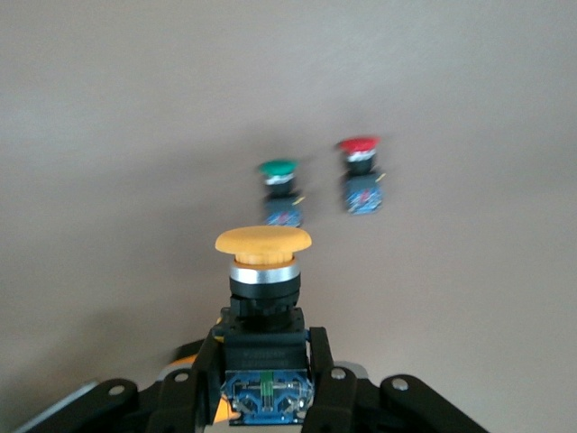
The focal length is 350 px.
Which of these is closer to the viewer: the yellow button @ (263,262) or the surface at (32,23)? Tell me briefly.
The yellow button @ (263,262), I think.
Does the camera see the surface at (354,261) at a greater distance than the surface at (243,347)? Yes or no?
yes
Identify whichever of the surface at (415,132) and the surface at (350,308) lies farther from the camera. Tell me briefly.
It would be the surface at (350,308).
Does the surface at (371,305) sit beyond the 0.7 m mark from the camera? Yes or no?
no
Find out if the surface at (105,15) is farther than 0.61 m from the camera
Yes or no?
no
